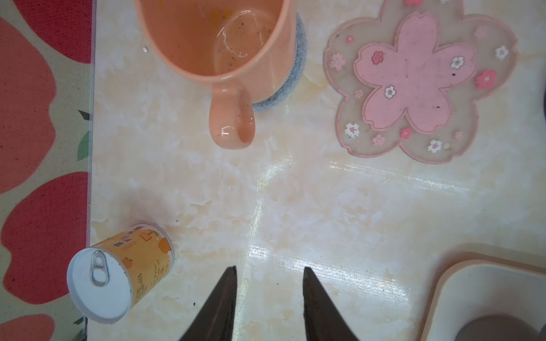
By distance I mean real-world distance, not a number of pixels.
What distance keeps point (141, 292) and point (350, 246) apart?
21.9 cm

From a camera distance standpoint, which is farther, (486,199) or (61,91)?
(61,91)

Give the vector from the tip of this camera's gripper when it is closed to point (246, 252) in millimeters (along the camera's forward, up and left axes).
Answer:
(126, -42, 27)

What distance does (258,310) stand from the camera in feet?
0.744

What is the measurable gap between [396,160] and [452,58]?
0.093 metres

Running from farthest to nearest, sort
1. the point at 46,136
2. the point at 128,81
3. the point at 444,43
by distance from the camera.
the point at 46,136 → the point at 128,81 → the point at 444,43

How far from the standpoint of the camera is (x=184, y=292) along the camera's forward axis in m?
0.242

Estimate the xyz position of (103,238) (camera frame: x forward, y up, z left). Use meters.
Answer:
(0.254, -0.090, 0.221)

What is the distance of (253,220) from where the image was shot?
21.6cm

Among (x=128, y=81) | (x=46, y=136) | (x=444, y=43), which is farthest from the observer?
(x=46, y=136)

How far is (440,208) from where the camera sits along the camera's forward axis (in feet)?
0.598

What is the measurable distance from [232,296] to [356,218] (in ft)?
0.506

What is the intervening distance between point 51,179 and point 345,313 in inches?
16.03

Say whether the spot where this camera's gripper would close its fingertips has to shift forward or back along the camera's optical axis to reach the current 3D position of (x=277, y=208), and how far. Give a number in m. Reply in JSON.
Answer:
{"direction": "forward", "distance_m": 0.115}

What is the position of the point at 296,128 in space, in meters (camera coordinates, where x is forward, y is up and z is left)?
(0.198, 0.038, -0.028)

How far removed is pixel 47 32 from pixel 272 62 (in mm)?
312

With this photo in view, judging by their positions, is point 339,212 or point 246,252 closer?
point 339,212

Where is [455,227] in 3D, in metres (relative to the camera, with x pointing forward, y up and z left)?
(0.182, -0.054, -0.178)

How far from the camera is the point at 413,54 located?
172mm

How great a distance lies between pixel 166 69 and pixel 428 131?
0.276 meters

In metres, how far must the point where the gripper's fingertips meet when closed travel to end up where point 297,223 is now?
0.117

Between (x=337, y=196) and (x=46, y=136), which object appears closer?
(x=337, y=196)

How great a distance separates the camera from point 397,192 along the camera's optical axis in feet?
0.615

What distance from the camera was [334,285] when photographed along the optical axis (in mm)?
208

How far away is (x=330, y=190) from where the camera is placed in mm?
199

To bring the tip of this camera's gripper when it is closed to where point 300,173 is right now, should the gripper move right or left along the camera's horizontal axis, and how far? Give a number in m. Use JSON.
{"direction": "right", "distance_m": 0.032}

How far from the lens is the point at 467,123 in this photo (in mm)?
170
